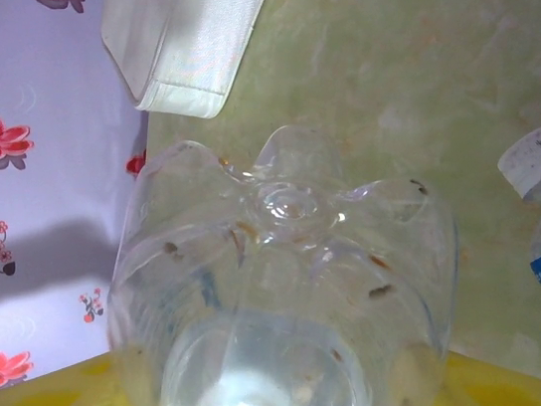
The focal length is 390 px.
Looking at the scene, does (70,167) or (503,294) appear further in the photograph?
(70,167)

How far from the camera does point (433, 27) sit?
0.252 m

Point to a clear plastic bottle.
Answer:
(285, 273)

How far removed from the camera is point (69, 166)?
0.670 meters

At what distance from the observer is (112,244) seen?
741 millimetres

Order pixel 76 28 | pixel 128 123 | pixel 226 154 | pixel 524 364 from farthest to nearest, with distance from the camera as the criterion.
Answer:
1. pixel 128 123
2. pixel 76 28
3. pixel 226 154
4. pixel 524 364

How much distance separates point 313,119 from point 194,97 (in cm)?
15.7

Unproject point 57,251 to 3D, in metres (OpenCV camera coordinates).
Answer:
(-0.384, 0.087, 0.683)

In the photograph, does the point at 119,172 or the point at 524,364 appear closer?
the point at 524,364

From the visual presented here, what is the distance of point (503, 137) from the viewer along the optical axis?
21.8cm

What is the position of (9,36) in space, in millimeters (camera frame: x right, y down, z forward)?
(-400, -255, 586)

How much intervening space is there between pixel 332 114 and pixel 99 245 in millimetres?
574

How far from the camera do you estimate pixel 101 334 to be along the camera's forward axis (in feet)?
2.494

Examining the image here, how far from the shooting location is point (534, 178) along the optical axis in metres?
0.166

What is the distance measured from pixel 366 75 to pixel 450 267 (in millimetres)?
151

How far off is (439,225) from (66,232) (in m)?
0.650

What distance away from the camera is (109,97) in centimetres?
68.9

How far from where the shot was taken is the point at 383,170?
11.07 inches
